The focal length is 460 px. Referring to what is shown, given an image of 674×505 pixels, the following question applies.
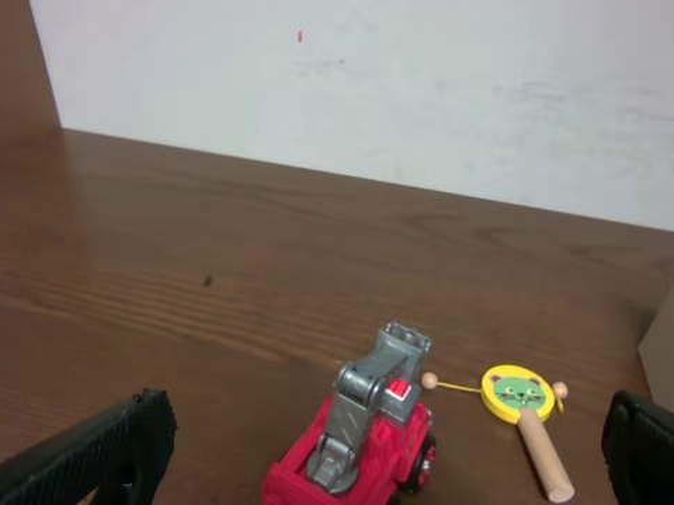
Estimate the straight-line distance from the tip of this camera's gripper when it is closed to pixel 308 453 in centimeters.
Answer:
13.9

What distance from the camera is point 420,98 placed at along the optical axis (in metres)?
0.550

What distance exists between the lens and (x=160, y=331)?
1.160 feet

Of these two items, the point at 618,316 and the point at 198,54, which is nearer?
the point at 618,316

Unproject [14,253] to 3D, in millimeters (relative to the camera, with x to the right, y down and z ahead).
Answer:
(-283, 1, 429)

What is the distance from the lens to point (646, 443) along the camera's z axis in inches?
2.80

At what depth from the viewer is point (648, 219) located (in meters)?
0.556

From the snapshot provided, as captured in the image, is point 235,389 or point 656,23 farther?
point 656,23

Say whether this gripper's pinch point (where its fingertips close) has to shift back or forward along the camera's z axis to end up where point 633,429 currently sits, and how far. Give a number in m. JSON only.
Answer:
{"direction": "back", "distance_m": 0.019}

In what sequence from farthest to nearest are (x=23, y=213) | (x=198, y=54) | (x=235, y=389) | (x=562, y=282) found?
(x=198, y=54), (x=23, y=213), (x=562, y=282), (x=235, y=389)

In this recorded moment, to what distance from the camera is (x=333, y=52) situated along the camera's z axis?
1.803ft

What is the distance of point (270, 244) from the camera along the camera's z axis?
0.465 meters

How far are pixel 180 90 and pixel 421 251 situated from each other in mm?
397

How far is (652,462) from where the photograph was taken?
6.9cm

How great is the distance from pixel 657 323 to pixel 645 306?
0.091 metres

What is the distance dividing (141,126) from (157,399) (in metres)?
0.657

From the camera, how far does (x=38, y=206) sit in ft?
1.651

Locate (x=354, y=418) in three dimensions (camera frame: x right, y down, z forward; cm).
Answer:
(0.8, 7.3, 20.0)

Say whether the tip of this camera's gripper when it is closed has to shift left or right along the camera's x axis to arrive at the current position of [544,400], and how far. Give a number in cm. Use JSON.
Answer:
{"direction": "right", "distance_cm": 13.2}

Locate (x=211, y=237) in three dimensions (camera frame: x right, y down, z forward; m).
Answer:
(-0.124, -0.015, 0.471)

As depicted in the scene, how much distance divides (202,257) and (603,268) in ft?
1.355

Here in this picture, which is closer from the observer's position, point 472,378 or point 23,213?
point 472,378

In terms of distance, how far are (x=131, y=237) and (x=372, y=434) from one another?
346mm

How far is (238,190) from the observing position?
22.31 inches

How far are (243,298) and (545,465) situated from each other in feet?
0.844

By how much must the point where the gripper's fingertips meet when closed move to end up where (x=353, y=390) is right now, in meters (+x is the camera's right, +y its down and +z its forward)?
(-0.001, 0.026, 0.103)

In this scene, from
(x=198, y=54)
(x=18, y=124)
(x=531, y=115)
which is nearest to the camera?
(x=531, y=115)
